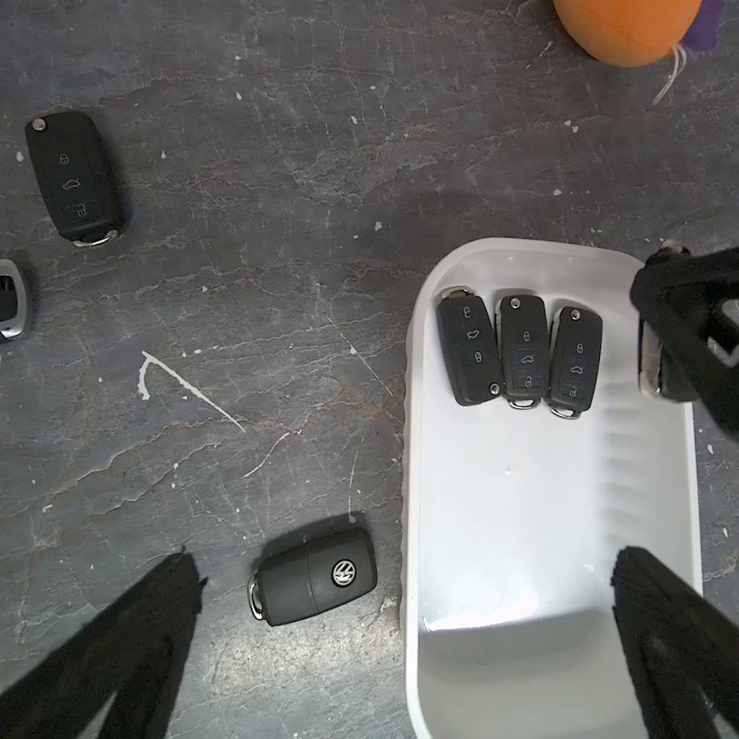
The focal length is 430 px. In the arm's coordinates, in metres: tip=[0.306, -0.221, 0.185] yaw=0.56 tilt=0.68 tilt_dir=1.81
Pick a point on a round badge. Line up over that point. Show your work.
Round badge: pixel (345, 574)
Where the gripper would land: (336, 477)
Error right in the picture ≈ 0.004 m
Error up in the picture ≈ -0.046 m
Picture right, in the arm's axes = (cos(yaw), sin(yaw)) = (cos(0.56), sin(0.56)) = (0.847, 0.531)
Picture up, in the arm's axes = (-sin(yaw), cos(yaw)) = (-0.531, 0.847)
Move = error right * picture right + error up * picture up = 0.004 * (0.847, 0.531) + (-0.046) * (-0.531, 0.847) = (0.028, -0.037) m
Goal = tip + move = (0.306, -0.221) + (0.028, -0.037) = (0.334, -0.258) m
Distance to move = sqrt(0.028^2 + (-0.037)^2) = 0.046 m
Lined up already (within 0.02 m)? 0.046 >= 0.02, so no
